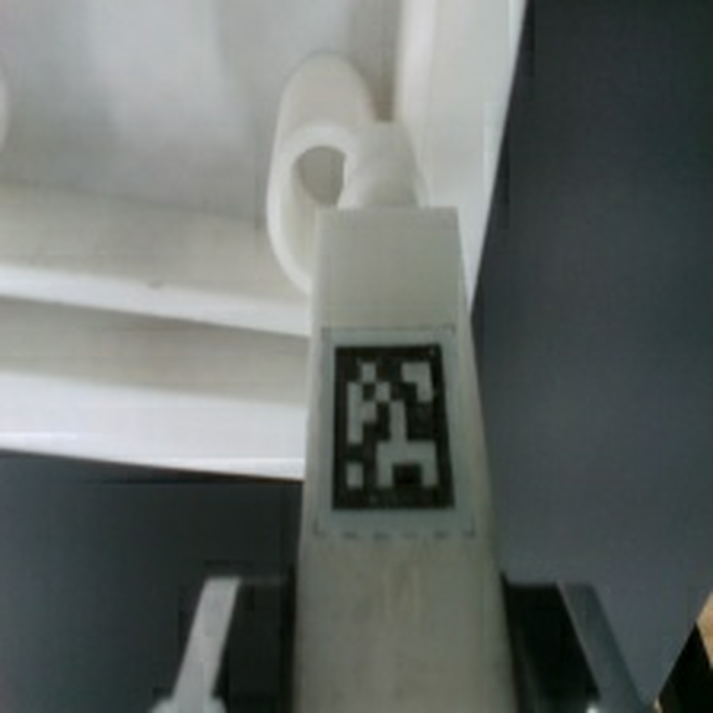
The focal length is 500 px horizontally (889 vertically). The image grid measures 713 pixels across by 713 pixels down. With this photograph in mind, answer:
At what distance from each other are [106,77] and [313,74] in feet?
0.21

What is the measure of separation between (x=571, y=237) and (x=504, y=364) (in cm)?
3.9

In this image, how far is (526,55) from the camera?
161 millimetres

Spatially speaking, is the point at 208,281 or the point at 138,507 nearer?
the point at 208,281

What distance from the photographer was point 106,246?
0.16 m

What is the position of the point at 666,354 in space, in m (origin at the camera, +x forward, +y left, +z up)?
(0.209, -0.126, -0.001)

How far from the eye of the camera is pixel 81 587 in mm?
254

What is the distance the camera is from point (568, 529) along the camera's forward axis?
9.78 inches

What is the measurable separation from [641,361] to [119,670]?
10.99 inches

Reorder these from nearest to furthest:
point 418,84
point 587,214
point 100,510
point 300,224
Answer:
point 418,84, point 300,224, point 587,214, point 100,510

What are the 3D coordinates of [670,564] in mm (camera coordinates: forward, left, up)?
(261, -159, -62)

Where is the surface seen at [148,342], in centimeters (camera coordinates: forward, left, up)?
(17.1, 7.2, 0.2)

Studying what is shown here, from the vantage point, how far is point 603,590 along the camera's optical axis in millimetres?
267

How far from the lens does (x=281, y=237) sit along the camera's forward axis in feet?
0.49

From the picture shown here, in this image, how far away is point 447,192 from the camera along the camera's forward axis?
5.78 inches

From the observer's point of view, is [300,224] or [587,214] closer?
[300,224]

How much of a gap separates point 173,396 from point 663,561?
0.24m

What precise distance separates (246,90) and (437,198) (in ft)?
0.21

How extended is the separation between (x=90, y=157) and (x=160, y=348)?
0.138ft

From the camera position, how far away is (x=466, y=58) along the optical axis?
0.435 ft

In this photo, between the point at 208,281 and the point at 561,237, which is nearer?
the point at 208,281

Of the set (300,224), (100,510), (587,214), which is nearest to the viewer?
(300,224)

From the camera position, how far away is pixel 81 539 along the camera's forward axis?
0.788 feet
